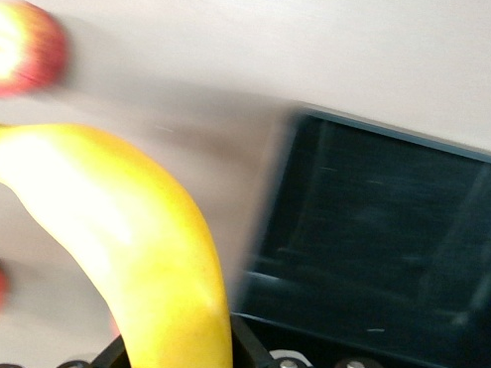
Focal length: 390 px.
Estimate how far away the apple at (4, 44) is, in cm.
27.5
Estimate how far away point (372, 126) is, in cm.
31.3
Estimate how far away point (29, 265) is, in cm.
40.8
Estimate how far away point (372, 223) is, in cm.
34.3
